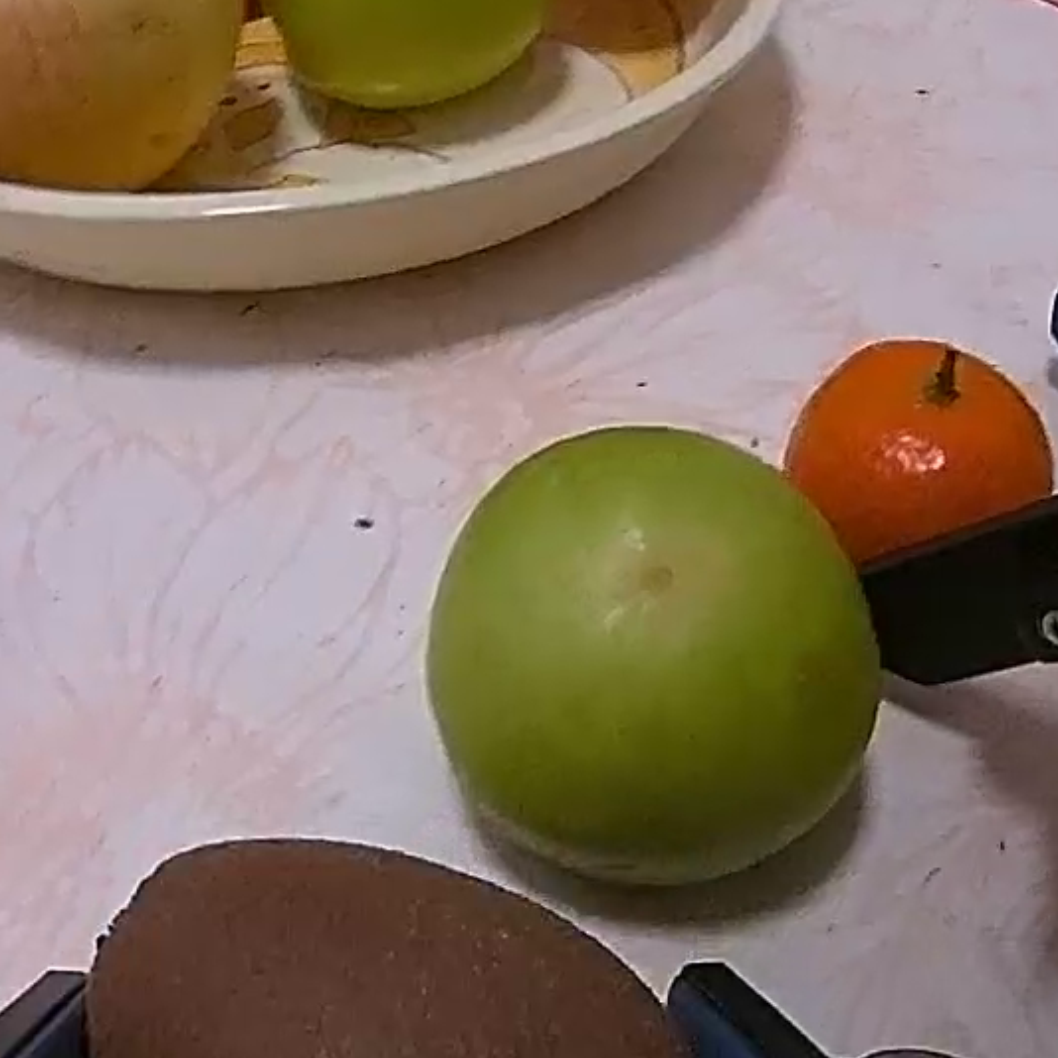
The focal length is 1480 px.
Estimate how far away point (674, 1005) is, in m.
0.140
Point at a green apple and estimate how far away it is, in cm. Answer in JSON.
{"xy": [650, 644], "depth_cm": 15.2}
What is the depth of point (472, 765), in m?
0.165
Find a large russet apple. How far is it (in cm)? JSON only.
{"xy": [34, 10], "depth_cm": 21.5}
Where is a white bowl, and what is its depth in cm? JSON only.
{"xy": [539, 153], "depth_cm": 21.8}
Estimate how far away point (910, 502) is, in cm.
18.6
